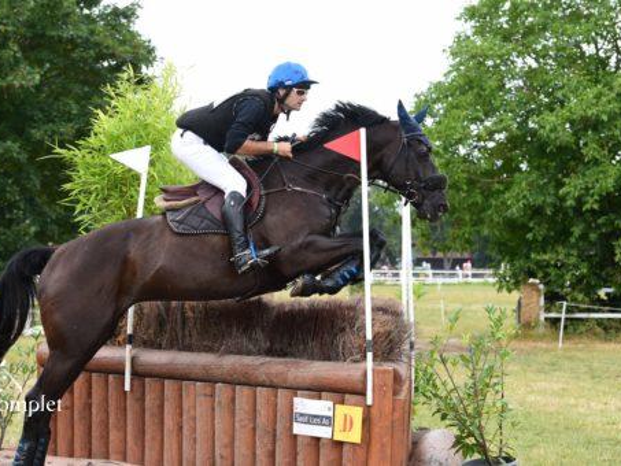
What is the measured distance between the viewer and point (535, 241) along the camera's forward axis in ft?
54.1

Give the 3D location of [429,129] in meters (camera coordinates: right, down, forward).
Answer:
(2.11, -1.83, 15.88)

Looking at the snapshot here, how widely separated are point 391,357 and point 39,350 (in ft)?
7.60

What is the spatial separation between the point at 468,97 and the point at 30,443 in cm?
1246

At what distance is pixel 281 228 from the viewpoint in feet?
14.8

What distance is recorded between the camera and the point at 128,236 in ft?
15.4

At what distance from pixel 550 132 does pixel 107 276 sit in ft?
38.3

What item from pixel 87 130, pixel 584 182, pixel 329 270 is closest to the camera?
pixel 329 270

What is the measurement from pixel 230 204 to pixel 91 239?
83cm

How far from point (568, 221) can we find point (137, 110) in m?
10.6

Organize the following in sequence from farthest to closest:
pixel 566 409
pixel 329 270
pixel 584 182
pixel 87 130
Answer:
pixel 87 130 → pixel 584 182 → pixel 566 409 → pixel 329 270

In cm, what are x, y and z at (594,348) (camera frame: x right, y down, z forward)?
(488, 199, 1551)

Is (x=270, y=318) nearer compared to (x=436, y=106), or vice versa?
(x=270, y=318)

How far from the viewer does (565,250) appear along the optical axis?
16.0 meters

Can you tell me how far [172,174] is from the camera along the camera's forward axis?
24.6 feet

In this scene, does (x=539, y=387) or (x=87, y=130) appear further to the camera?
(x=87, y=130)

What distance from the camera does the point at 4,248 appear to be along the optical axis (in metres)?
19.9

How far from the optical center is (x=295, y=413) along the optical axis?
4.43 meters

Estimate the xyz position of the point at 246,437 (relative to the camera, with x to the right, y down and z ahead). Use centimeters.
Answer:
(-34, 107, 465)

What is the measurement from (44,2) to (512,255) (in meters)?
11.4

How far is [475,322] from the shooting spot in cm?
2075

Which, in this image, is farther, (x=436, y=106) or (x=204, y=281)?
(x=436, y=106)

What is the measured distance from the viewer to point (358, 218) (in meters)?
46.1
